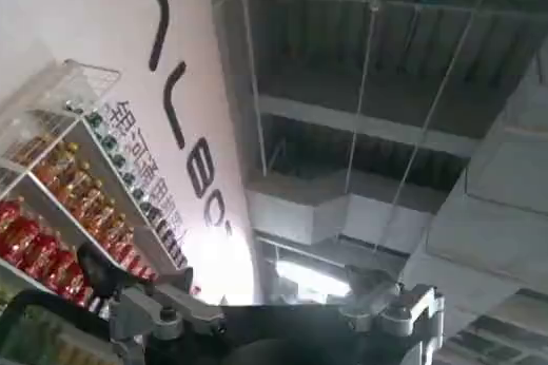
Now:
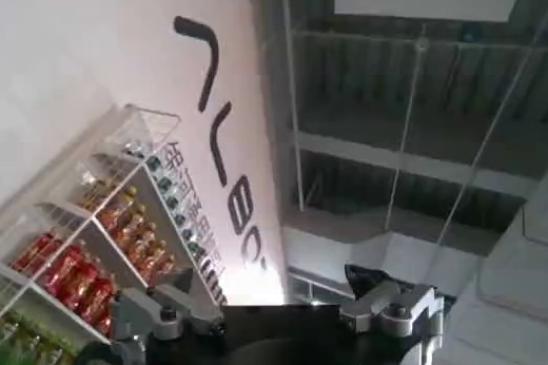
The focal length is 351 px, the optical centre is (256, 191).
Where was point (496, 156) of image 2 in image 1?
[446, 118]
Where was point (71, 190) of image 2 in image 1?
[5, 146]
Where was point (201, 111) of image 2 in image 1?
[152, 70]
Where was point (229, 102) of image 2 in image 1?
[182, 62]
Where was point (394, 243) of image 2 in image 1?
[354, 204]
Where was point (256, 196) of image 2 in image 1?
[218, 160]
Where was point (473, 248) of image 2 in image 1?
[424, 207]
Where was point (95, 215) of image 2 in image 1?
[30, 170]
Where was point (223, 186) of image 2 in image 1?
[181, 148]
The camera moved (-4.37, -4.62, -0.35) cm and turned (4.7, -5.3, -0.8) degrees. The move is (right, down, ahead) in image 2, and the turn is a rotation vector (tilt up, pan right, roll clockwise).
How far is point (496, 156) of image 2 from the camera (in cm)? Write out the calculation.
In image 1: (446, 118)
Lens distortion: small
Corrected for the turn = (446, 118) rotated by (-4.7, 5.3, 0.8) degrees = (488, 147)
Parallax in y = 147 - 156 = -9 px, too small to triangulate
Depth by eye ≈ 172.1 cm
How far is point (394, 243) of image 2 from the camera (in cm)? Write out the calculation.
In image 1: (354, 204)
Lens distortion: small
Corrected for the turn = (354, 204) rotated by (-4.7, 5.3, 0.8) degrees = (390, 236)
Parallax in y = 236 - 243 = -7 px, too small to triangulate
Depth by eye ≈ 238.4 cm
